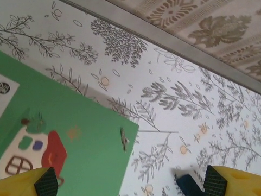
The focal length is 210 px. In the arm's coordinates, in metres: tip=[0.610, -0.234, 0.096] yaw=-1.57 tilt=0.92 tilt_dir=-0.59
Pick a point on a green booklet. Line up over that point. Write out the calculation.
Green booklet: pixel (82, 136)
Spot straight below the gripper: (80, 170)
Gap right in the image ≈ -0.001 m
Gap up in the image ≈ 0.022 m
Image right, in the arm's axes = (cos(yaw), sin(yaw)) = (cos(-1.57), sin(-1.57)) = (0.001, -1.000)
Image up, in the arm's axes = (-sin(yaw), cos(yaw)) = (1.000, 0.001)
Move = gap right × image right + gap up × image up = -0.001 × (0.001, -1.000) + 0.022 × (1.000, 0.001) = (0.022, 0.001) m
Goal = tip + move = (0.610, -0.234) + (0.022, 0.001) = (0.632, -0.233) m
Distance to move = √(0.022² + 0.001²) = 0.022 m
Lined up before moving (within 0.02 m)? 0.022 ≥ 0.02, so no
